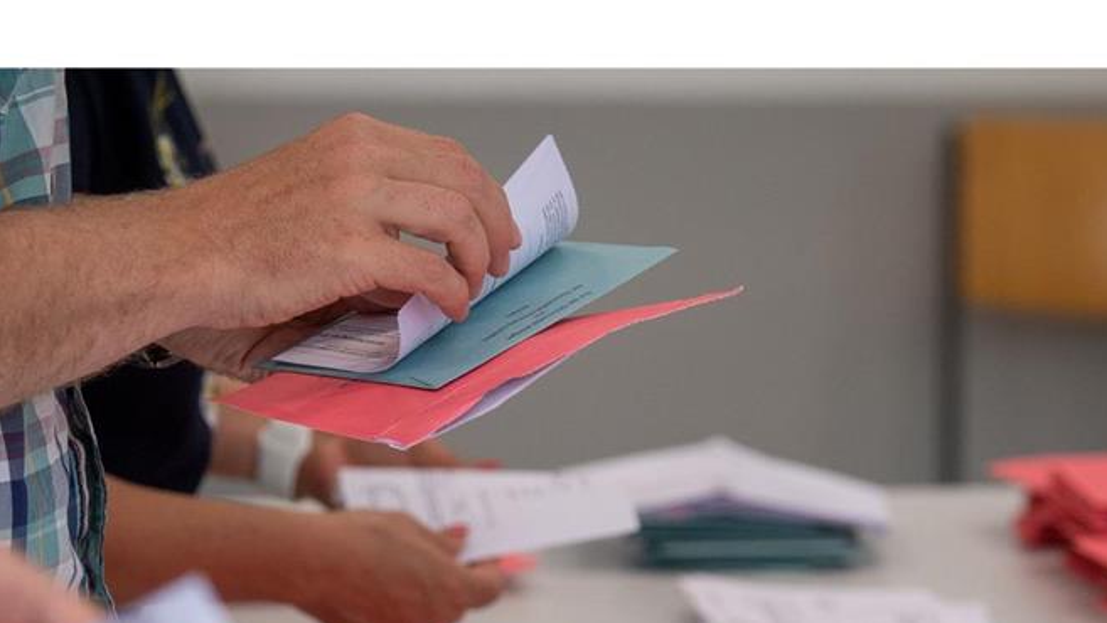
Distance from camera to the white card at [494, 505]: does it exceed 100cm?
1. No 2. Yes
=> 2
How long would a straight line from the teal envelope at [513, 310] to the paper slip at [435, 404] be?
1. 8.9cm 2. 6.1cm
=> 1
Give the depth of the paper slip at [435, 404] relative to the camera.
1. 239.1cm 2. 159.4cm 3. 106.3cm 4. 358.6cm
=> 3
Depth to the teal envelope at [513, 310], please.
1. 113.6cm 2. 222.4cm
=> 1
